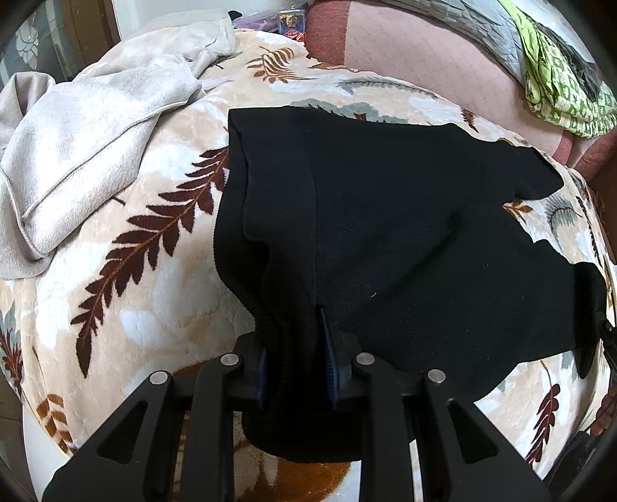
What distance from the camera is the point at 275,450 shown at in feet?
0.284

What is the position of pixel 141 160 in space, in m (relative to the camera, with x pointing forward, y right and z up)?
(0.158, -0.130, 0.077)

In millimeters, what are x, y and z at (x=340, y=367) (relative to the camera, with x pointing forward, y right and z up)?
(72, 15, -39)

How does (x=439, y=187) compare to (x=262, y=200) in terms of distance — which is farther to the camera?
(x=439, y=187)

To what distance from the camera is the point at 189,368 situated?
110 millimetres

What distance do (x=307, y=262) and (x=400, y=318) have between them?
0.062 metres

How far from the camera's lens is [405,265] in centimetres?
13.4

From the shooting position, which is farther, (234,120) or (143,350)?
(234,120)

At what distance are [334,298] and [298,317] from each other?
0.102 feet

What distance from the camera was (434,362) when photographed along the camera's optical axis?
4.19 inches

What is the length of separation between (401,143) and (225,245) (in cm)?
18.2

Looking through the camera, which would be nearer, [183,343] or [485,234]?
[183,343]

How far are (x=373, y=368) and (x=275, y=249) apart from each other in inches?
2.93

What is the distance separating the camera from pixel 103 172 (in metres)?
0.132

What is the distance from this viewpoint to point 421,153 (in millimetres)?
187

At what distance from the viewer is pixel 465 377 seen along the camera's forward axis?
10.1 cm

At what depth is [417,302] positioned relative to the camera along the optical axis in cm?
12.4

